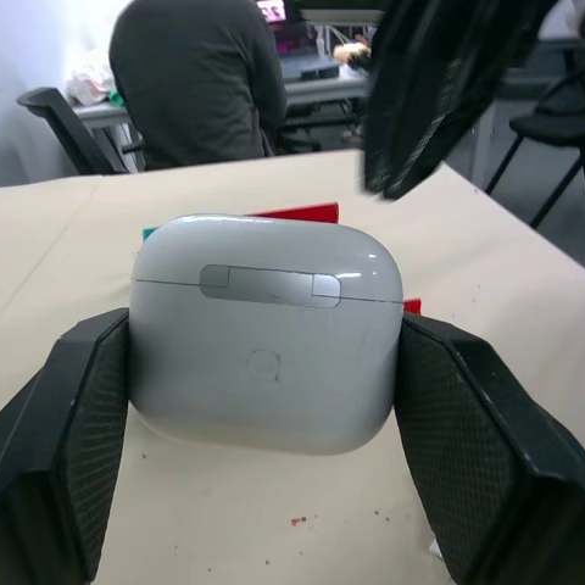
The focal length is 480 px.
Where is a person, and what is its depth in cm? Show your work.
Location: (196, 81)
Edge pixels: (117, 88), (281, 70)
Span in pixels = √((281 - 117)² + (88 - 70)²) = 165 px
True span ≈ 35.3 cm
Depth = focal length × true span / span in pixels = 480 × 35.3 / 165 = 102.7 cm
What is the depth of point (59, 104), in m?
1.019
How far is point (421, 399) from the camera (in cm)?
8.4
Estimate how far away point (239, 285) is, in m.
0.087
